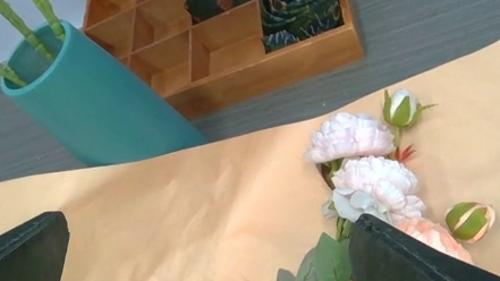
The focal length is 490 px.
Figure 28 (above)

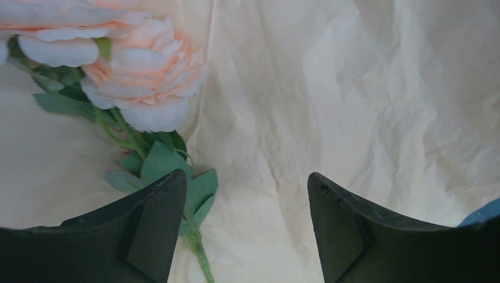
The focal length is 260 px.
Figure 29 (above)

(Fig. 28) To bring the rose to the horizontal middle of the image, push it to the left.
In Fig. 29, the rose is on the left.
